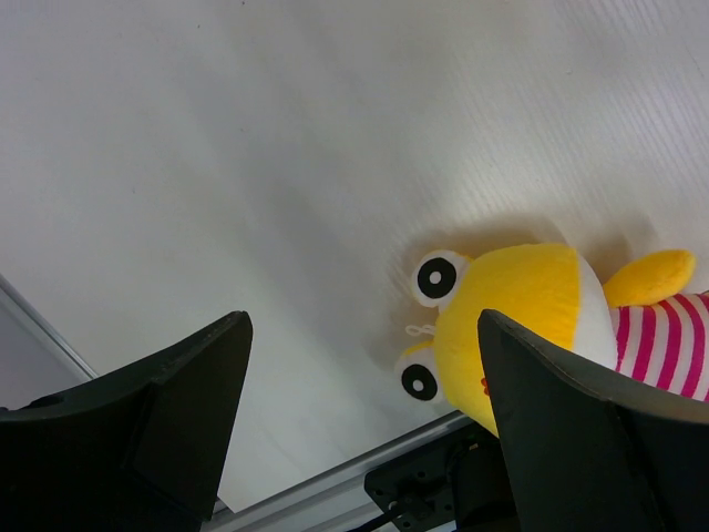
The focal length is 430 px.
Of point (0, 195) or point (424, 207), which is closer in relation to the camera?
point (424, 207)

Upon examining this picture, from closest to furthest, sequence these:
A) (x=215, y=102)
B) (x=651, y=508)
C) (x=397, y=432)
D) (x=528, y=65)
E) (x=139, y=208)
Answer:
(x=651, y=508) < (x=528, y=65) < (x=215, y=102) < (x=139, y=208) < (x=397, y=432)

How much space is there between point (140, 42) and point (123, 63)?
0.056 ft

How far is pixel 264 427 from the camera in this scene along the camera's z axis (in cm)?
35.1

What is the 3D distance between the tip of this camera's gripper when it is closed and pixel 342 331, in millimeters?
165

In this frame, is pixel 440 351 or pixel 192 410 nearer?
pixel 192 410

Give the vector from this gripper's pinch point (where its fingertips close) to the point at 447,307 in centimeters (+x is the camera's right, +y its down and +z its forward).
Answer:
(4.9, 0.4, 9.8)

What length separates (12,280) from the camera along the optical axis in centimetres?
32.7

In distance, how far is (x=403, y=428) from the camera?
1.105 ft

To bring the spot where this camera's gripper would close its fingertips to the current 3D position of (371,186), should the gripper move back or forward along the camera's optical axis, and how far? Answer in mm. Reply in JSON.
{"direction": "forward", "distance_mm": 122}

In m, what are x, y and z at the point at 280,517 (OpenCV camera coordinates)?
(-0.071, 0.223, 0.383)

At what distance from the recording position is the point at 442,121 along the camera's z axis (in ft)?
0.830

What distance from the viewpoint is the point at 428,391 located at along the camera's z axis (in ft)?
0.849

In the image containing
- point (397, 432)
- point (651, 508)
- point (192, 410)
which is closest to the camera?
point (651, 508)

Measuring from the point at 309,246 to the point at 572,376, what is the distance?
0.220 meters

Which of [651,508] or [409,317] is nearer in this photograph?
[651,508]

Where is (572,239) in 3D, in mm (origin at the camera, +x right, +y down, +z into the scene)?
(133, -17, 270)

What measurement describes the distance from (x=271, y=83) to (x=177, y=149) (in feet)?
0.247

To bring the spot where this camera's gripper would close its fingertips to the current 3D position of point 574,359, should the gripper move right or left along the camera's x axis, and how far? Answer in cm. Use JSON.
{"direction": "right", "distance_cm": 4.8}

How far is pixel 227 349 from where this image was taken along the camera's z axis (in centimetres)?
12.5

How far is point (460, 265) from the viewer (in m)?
0.249

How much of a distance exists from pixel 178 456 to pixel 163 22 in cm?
25.2

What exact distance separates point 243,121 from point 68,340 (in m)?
0.233

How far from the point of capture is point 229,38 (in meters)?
0.249

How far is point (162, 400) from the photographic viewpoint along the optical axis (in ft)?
0.284

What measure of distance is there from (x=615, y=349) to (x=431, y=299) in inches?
3.92

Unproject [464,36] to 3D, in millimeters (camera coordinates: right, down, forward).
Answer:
(57, -127, 236)
